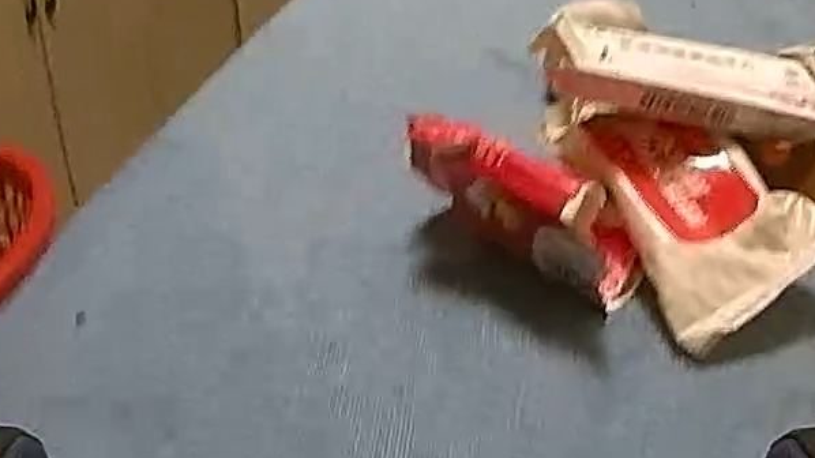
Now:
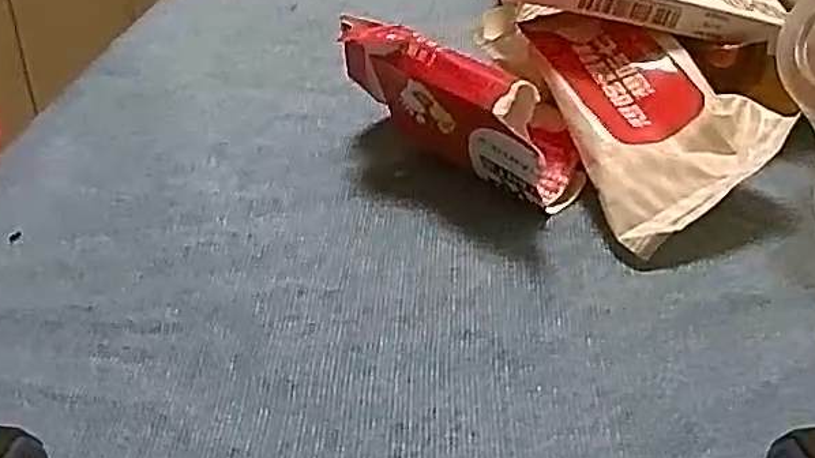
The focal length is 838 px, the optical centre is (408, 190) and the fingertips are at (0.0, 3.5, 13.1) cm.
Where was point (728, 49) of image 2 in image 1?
[781, 147]
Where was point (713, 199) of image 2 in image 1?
[767, 298]
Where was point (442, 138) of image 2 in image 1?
[505, 234]
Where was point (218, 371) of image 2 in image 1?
out of view
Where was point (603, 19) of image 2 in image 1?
[661, 118]
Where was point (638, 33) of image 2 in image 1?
[695, 131]
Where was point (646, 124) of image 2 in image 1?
[703, 223]
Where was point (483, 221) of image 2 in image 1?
[545, 317]
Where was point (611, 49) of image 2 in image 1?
[668, 147]
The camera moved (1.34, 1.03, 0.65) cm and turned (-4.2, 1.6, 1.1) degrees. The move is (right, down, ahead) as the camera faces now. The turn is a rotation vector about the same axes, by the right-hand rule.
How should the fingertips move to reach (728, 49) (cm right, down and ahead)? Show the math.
Same point in image 1: (781, 147)
Lens distortion: too large to triangulate
Depth by eye: about 27.4 cm
Right of the camera: about 11.2 cm
Down from the camera: about -4.9 cm
Offset = (right, down, depth) - fingertips = (11.2, -4.9, 27.4) - (0.0, 3.5, 13.1) = (11.2, -8.4, 14.3) cm
Would the fingertips close on that exact spot? no
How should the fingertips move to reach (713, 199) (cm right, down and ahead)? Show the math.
Same point in image 1: (767, 298)
Lens distortion: too large to triangulate
Depth by eye: about 23.5 cm
Right of the camera: about 9.0 cm
Down from the camera: about 0.3 cm
Offset = (right, down, depth) - fingertips = (9.0, 0.3, 23.5) - (0.0, 3.5, 13.1) = (9.0, -3.2, 10.4) cm
Would the fingertips close on that exact spot? no
